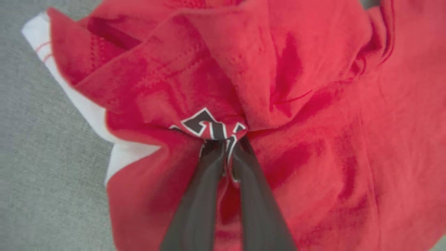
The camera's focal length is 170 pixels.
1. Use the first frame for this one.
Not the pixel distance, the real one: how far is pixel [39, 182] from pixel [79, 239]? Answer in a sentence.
In the real scene, pixel [39, 182] and pixel [79, 239] are separated by 52 mm, point to point.
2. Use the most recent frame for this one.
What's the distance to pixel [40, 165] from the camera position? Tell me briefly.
Looking through the camera, pixel [40, 165] is about 108 mm away.
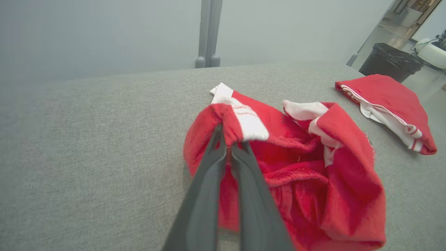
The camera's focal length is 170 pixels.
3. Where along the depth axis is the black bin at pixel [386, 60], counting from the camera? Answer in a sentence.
The scene depth at the black bin at pixel [386, 60] is 876 mm.
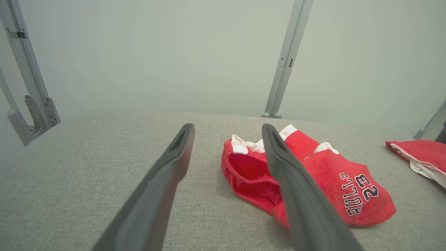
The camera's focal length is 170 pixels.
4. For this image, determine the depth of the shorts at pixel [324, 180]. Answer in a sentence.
The camera is separated from the shorts at pixel [324, 180] by 214 mm.
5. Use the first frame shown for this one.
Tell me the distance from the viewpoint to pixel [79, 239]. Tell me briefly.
From the lens, pixel [79, 239] is about 120 mm away.
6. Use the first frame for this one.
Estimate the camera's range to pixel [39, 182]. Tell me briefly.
The camera is separated from pixel [39, 182] by 110 mm.
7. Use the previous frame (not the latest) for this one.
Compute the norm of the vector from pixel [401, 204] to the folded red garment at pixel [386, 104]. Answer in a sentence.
The estimated distance from the folded red garment at pixel [386, 104] to pixel [401, 204] is 209 mm.
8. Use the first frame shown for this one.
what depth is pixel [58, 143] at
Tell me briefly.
The range from the camera to pixel [58, 143] is 107 mm.
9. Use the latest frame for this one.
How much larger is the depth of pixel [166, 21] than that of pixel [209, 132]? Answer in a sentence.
Pixel [166, 21] is farther from the camera than pixel [209, 132] by 228 mm.
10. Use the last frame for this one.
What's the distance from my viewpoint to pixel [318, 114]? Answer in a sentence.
Relative to the camera, pixel [318, 114] sits at a depth of 876 mm.
